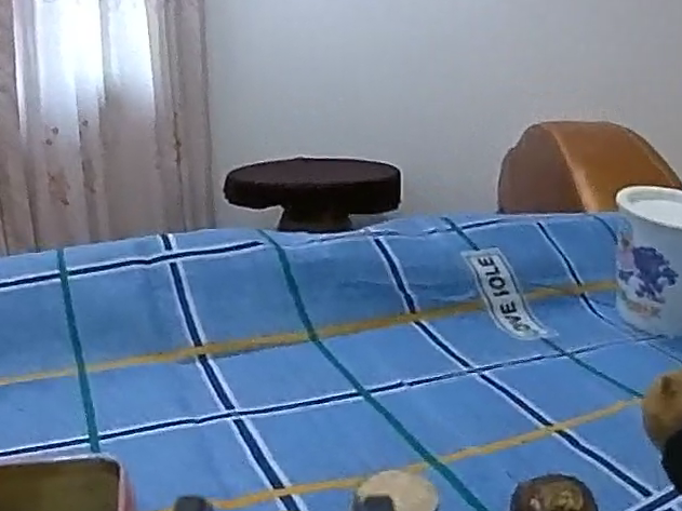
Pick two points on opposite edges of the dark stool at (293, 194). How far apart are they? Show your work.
Physical size ≈ 57.7 cm
Opposite edges: (225, 194), (400, 194)
Size in pixels = 400 - 225 = 175 px
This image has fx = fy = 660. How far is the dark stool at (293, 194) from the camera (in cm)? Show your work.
Distance from the camera = focal length × physical size / size in pixels = 660 × 57.7 / 175 = 217.6 cm
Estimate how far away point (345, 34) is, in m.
2.349
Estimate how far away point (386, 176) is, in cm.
210.1
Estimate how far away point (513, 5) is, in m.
2.154
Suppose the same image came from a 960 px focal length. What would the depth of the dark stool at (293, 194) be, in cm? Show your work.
Distance from the camera = focal length × physical size / size in pixels = 960 × 57.7 / 175 = 316.5 cm
